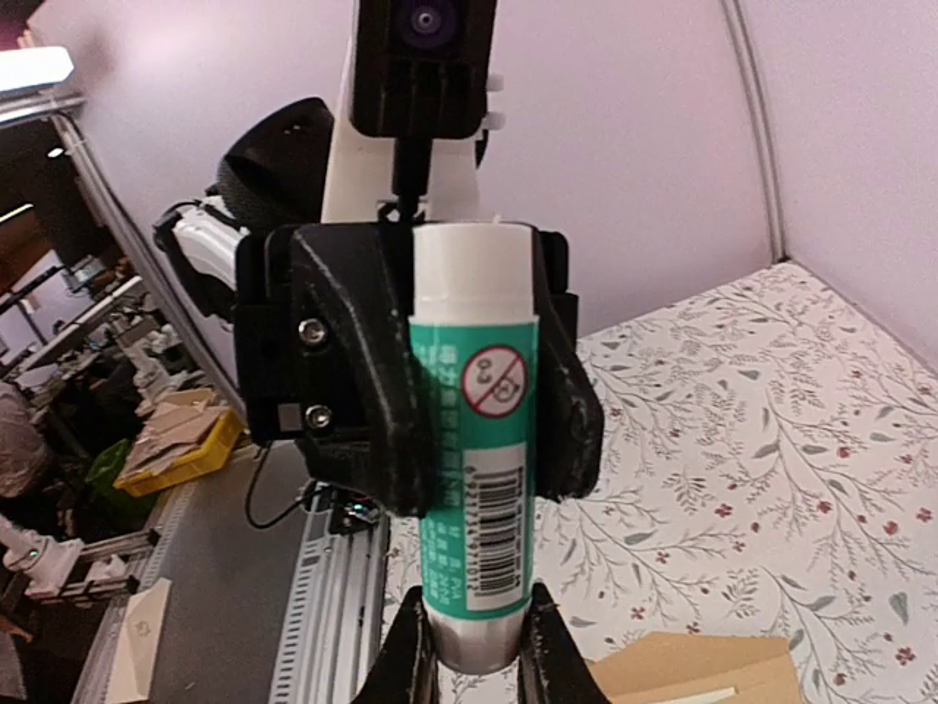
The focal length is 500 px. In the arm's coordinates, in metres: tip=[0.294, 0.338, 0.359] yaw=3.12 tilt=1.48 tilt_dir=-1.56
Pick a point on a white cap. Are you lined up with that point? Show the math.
White cap: pixel (474, 275)
Spot straight below the gripper: (477, 604)
Error right in the picture ≈ 0.025 m
Error up in the picture ≈ 0.010 m
Picture right, in the arm's axes = (cos(yaw), sin(yaw)) = (cos(3.12), sin(3.12)) = (-1.000, 0.022)
Picture up, in the arm's axes = (-sin(yaw), cos(yaw)) = (-0.022, -1.000)
Move = error right · picture right + error up · picture up = 0.025 · (-1.000, 0.022) + 0.010 · (-0.022, -1.000) = (-0.025, -0.009) m
New position = tip + move = (0.294, 0.338) + (-0.025, -0.009) = (0.269, 0.329) m
Distance to move = √((-0.025)² + (-0.009)²) = 0.027 m
Lined up (within 0.02 m)? 0.027 ≥ 0.02, so no
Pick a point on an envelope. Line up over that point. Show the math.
Envelope: pixel (663, 668)
Spot straight below the gripper: (477, 604)
Error right in the picture ≈ 0.033 m
Error up in the picture ≈ 0.096 m (measured in the arm's xy plane; from this camera angle, the point appears below the landing spot)
Picture right, in the arm's axes = (cos(yaw), sin(yaw)) = (cos(3.12), sin(3.12)) = (-1.000, 0.022)
Picture up, in the arm's axes = (-sin(yaw), cos(yaw)) = (-0.022, -1.000)
Move = error right · picture right + error up · picture up = 0.033 · (-1.000, 0.022) + 0.096 · (-0.022, -1.000) = (-0.035, -0.095) m
New position = tip + move = (0.294, 0.338) + (-0.035, -0.095) = (0.259, 0.243) m
Distance to move = √((-0.035)² + (-0.095)²) = 0.101 m
Lined up already (within 0.02 m)? 0.101 ≥ 0.02, so no
